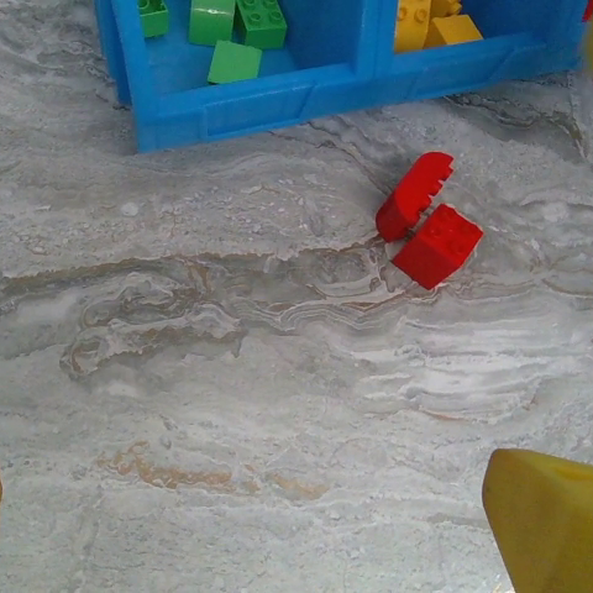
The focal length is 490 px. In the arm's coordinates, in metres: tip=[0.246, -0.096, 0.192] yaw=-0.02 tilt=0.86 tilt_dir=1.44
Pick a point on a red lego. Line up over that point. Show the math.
Red lego: at (405, 204)
Where the gripper would land: (197, 495)
Error right in the picture ~ 0.123 m
Error up in the picture ~ 0.168 m
Picture right, in the arm's axes = (cos(yaw), sin(yaw)) = (cos(-0.02), sin(-0.02)) = (1.000, -0.020)
Picture up, in the arm's axes = (-sin(yaw), cos(yaw)) = (0.020, 1.000)
Move = error right * picture right + error up * picture up = 0.123 * (1.000, -0.020) + 0.168 * (0.020, 1.000) = (0.126, 0.166) m
Target = tip + move = (0.246, -0.096) + (0.126, 0.166) = (0.372, 0.070) m
Distance to move = sqrt(0.126**2 + 0.166**2) = 0.208 m
Lined up before the move (within 0.02 m)? 0.208 >= 0.02, so no
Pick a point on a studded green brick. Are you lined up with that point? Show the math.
Studded green brick: at (156, 19)
Where the gripper would land: (197, 495)
Error right in the picture ~ -0.041 m
Error up in the picture ~ 0.311 m
Picture right, in the arm's axes = (cos(yaw), sin(yaw)) = (cos(-0.02), sin(-0.02)) = (1.000, -0.020)
Picture up, in the arm's axes = (-sin(yaw), cos(yaw)) = (0.020, 1.000)
Move = error right * picture right + error up * picture up = -0.041 * (1.000, -0.020) + 0.311 * (0.020, 1.000) = (-0.035, 0.312) m
Target = tip + move = (0.246, -0.096) + (-0.035, 0.312) = (0.211, 0.216) m
Distance to move = sqrt((-0.035)**2 + 0.312**2) = 0.314 m
Lined up (within 0.02 m)? 0.314 >= 0.02, so no
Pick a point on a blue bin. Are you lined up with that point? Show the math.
Blue bin: at (337, 67)
Where the gripper would land: (197, 495)
Error right in the picture ~ 0.076 m
Error up in the picture ~ 0.246 m
Picture right, in the arm's axes = (cos(yaw), sin(yaw)) = (cos(-0.02), sin(-0.02)) = (1.000, -0.020)
Picture up, in the arm's axes = (-sin(yaw), cos(yaw)) = (0.020, 1.000)
Move = error right * picture right + error up * picture up = 0.076 * (1.000, -0.020) + 0.246 * (0.020, 1.000) = (0.081, 0.244) m
Target = tip + move = (0.246, -0.096) + (0.081, 0.244) = (0.327, 0.148) m
Distance to move = sqrt(0.081**2 + 0.244**2) = 0.257 m
Lined up (within 0.02 m)? 0.257 >= 0.02, so no
